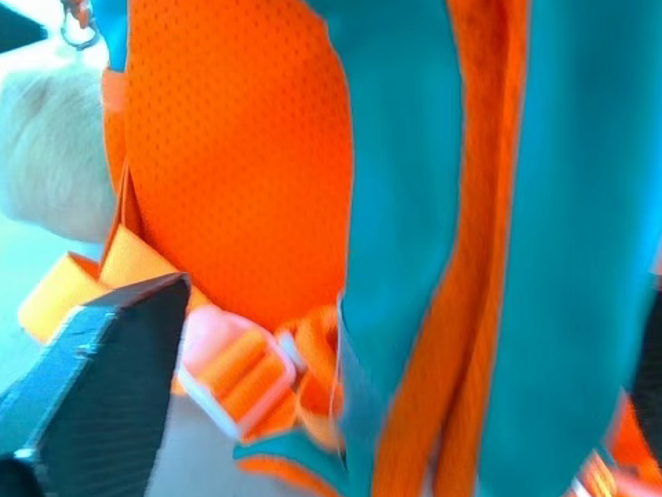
Input: Please report the distance between the lens and pixel (429,167). I need it in inches.
Output: 3.1 inches
Input: Please report the distance between the lens and pixel (399,399). I need it in inches.
Output: 3.8 inches
Input: Please report the distance between the lens and pixel (65,401). I need it in inches.
Output: 2.5 inches
Input: Please report the distance between the lens and pixel (548,494). I need it in inches.
Output: 3.5 inches
Input: Please report the distance between the lens and pixel (626,232). I need it in inches.
Output: 2.7 inches
